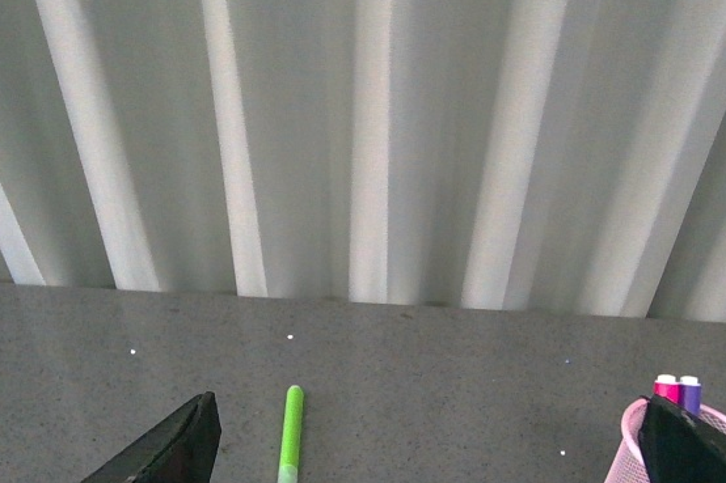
The approach-axis offset between the TCP and the green marker at (288, 447) is 9.7 inches.
Laterally, the green marker at (288, 447) lies away from the gripper tips by 3.3 inches to the left.
In the gripper's own frame, the green marker at (288, 447)'s up/down displacement from the approach line is 10.0 inches down.
